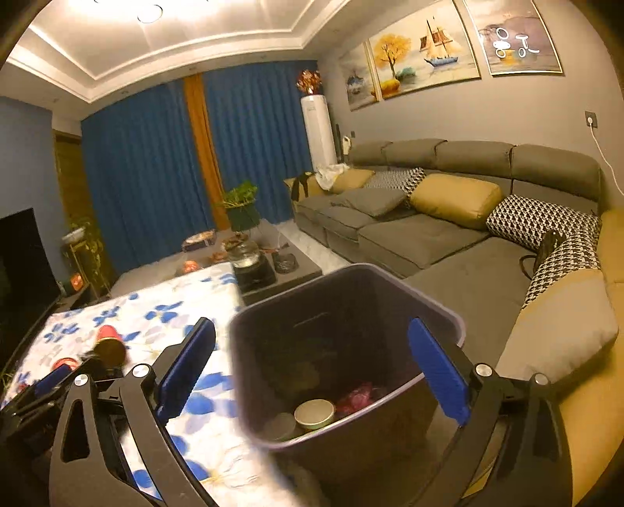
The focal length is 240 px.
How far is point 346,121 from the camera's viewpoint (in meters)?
2.84

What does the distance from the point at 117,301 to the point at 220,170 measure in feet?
9.26

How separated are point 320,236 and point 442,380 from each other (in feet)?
7.14

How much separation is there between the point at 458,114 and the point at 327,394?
2019mm

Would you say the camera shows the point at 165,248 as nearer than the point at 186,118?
No

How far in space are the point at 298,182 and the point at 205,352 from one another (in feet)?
8.95

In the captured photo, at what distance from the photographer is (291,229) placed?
10.041 feet

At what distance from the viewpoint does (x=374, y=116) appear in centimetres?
231.4

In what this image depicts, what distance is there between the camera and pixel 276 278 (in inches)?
40.62

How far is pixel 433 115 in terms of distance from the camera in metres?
1.61

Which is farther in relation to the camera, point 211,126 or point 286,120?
point 286,120

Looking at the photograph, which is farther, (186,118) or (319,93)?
(319,93)

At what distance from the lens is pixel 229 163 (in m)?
2.98

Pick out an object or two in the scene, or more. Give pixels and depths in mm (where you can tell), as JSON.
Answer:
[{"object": "dark low table", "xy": [273, 265]}, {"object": "paper cup", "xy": [314, 413], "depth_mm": 367}, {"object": "dark grey trash bin", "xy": [312, 332], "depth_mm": 378}, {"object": "red wrapper", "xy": [359, 394], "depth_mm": 394}, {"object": "long grey sofa", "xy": [429, 230], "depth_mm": 1258}]

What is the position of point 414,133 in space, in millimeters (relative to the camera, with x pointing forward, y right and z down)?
(1912, 980, -1144)

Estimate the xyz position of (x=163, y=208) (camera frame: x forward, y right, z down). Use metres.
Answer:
(2.800, -1.992, -0.641)

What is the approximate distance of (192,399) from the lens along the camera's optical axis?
24.1 cm

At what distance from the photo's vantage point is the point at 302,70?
281.6 centimetres
